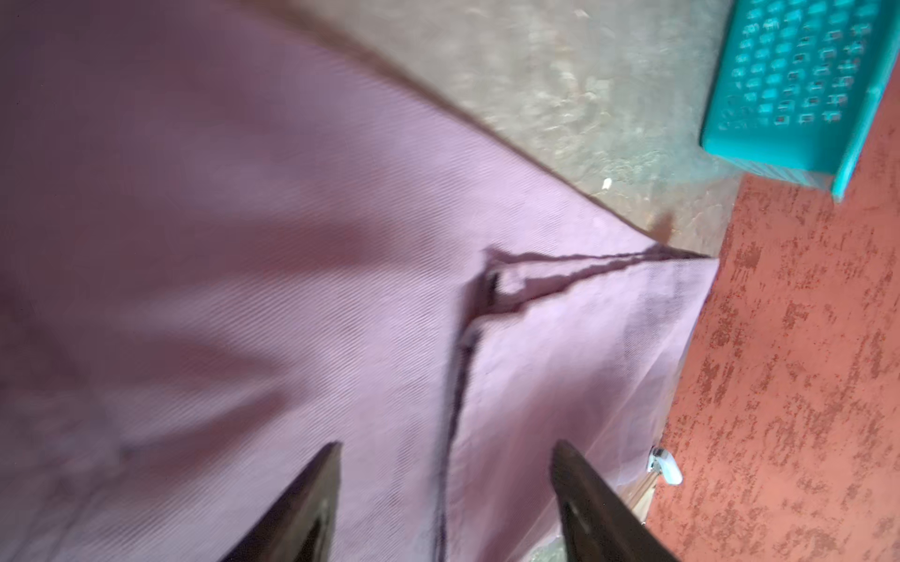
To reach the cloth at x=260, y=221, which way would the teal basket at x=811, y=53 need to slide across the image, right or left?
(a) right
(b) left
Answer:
b
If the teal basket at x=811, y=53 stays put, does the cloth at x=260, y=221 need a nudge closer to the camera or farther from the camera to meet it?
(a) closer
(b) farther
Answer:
b
